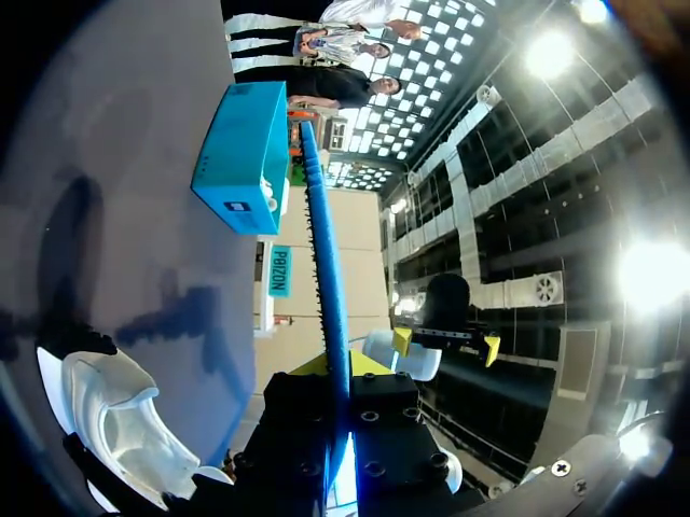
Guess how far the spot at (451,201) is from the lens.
5.98 meters

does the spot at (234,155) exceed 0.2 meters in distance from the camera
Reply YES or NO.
YES

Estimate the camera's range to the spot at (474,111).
4.48 meters

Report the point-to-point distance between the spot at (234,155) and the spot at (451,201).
6.75 meters

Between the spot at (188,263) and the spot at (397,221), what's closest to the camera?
the spot at (188,263)

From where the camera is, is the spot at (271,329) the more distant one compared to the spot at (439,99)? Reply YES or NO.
NO

